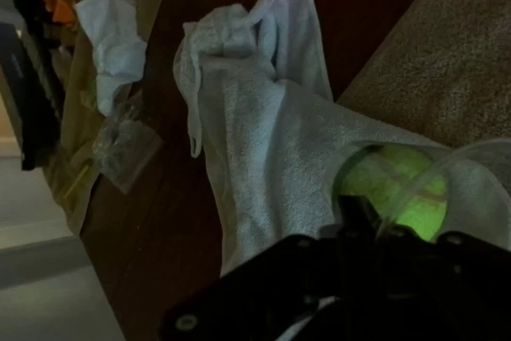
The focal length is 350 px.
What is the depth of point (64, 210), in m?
0.80
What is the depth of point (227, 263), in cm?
43.4
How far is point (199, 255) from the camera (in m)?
0.51
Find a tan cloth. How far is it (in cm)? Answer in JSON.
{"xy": [474, 75], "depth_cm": 25.8}
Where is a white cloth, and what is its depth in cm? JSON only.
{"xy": [107, 15], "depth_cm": 55.2}
